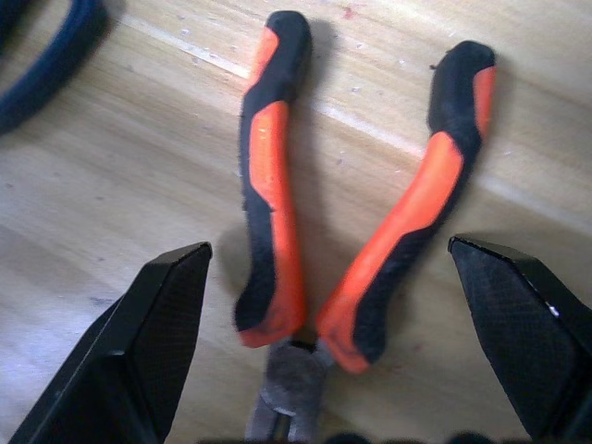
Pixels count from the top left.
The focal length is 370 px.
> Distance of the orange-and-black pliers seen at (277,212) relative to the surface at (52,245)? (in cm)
7.5
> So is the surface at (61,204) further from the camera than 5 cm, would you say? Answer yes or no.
Yes.
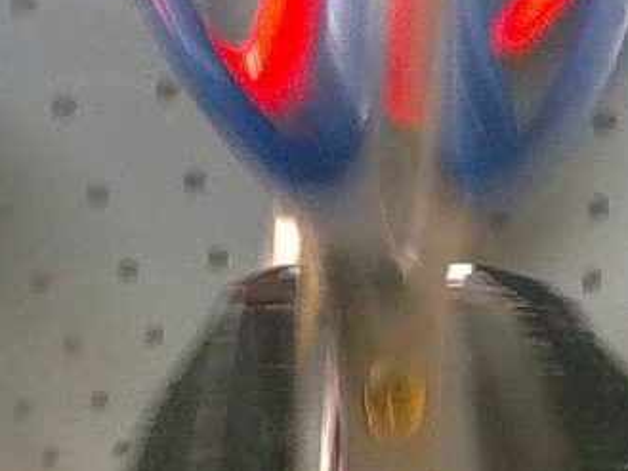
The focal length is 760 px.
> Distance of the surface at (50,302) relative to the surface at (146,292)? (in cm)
2.6
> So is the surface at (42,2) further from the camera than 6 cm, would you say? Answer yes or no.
Yes.
